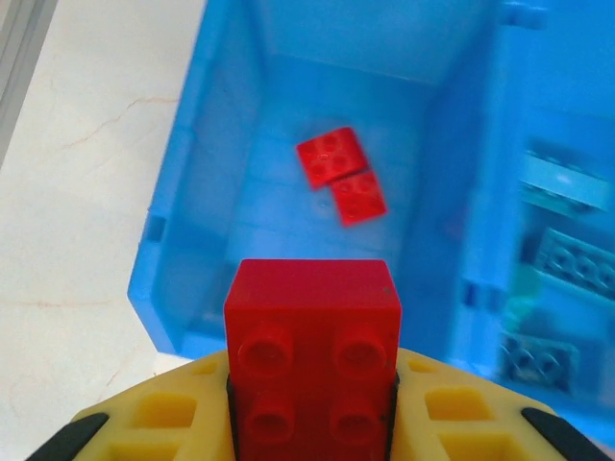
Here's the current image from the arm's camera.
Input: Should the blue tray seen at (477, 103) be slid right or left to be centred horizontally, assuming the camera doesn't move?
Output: left
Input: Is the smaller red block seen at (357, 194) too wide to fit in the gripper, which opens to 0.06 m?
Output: no
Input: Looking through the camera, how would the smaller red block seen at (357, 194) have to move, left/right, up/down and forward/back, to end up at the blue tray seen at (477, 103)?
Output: 0.049 m to the right, then 0.038 m up, then 0.073 m back
